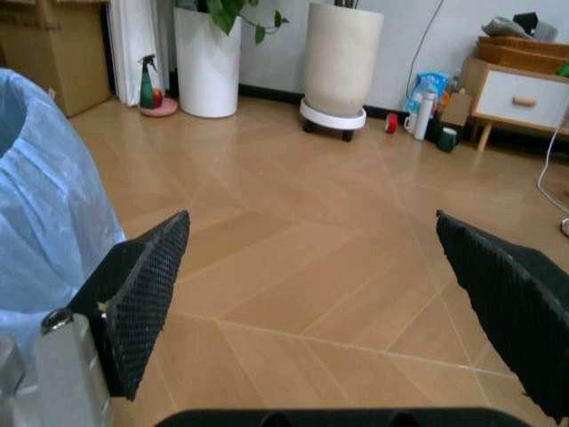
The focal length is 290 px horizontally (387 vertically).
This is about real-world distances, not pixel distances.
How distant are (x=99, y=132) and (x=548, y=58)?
7.910 feet

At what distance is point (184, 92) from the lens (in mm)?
1663

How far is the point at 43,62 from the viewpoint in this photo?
134.4 cm

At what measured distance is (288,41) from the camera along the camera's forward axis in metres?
1.992

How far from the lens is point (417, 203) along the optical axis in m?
1.245

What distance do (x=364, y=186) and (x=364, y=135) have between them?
58.9 centimetres

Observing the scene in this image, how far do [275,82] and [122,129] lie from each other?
3.562 feet

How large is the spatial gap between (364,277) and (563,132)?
1.705 m

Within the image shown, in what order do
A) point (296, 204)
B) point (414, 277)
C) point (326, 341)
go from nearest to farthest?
point (326, 341) → point (414, 277) → point (296, 204)

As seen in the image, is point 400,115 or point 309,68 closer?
point 309,68

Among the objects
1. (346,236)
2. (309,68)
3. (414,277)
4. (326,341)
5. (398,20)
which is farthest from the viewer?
(398,20)

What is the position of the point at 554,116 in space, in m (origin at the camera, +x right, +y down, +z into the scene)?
(1.589, -0.430, 1.661)

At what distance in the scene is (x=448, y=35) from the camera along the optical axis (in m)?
1.872

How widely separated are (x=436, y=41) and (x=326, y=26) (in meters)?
0.920

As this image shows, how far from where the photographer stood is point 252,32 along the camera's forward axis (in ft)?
6.525

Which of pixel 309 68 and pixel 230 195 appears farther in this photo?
pixel 309 68

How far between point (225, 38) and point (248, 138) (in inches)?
16.81

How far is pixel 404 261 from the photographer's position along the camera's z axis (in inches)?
37.20

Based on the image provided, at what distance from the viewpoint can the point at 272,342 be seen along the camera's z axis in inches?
26.47

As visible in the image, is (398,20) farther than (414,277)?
Yes

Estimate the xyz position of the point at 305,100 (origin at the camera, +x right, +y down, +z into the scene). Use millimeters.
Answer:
(145, -522, 1749)

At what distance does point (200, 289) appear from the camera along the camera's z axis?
75.9 centimetres

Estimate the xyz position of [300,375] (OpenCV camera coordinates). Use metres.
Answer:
(0.040, 0.261, 0.624)
